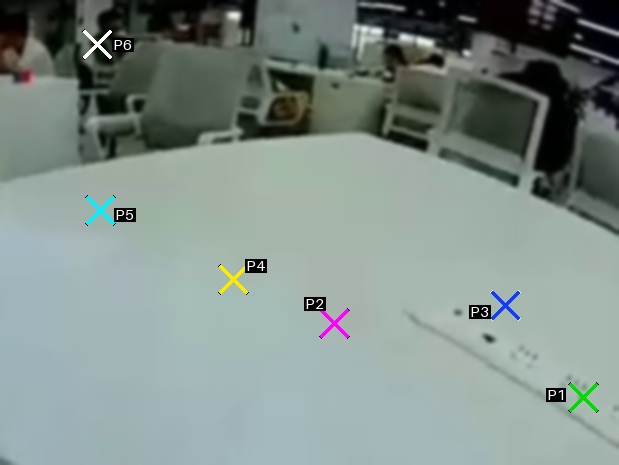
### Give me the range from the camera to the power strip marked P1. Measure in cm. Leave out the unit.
27.3

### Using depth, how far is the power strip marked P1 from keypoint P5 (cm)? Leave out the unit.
43.1

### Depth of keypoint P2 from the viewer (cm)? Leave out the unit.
30.3

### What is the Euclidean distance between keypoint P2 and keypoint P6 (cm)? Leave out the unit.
453.5

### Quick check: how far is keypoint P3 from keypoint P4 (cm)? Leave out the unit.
22.0

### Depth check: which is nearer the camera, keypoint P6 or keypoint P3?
keypoint P3

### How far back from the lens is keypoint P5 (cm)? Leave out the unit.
42.9

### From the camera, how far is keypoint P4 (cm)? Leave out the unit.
33.8

